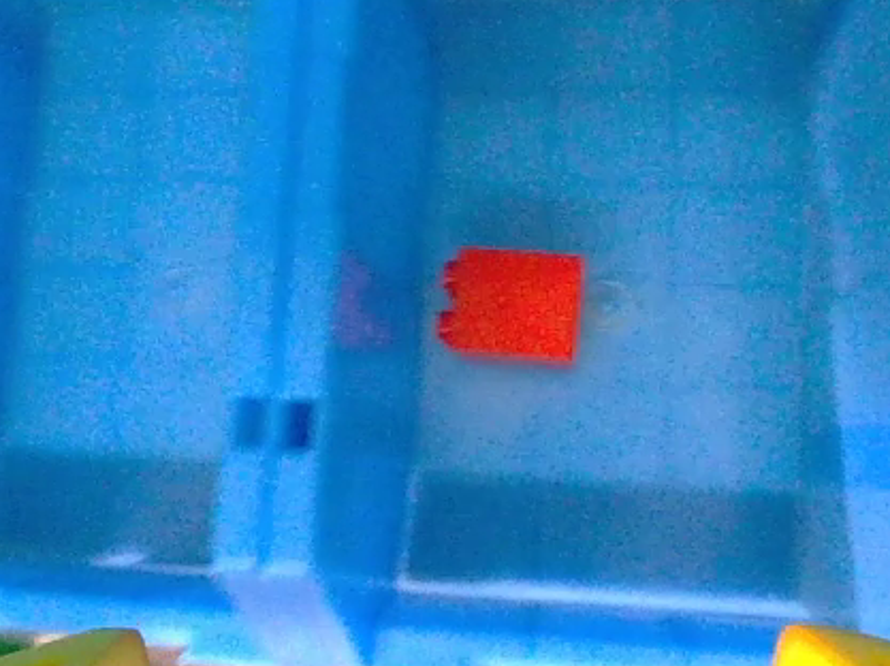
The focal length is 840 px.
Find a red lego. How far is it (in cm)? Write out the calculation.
Pixel: (517, 299)
Edges: (453, 299), (578, 311)
Apparent size = sqrt((578 - 453)^2 + (311 - 299)^2) = 126 px
Actual size: about 3.8 cm
Distance = focal length * actual size / apparent size = 840 * 3.8 / 126 = 25.3 cm
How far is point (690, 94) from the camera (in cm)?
28.4
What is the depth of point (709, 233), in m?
0.278
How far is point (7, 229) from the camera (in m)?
0.302
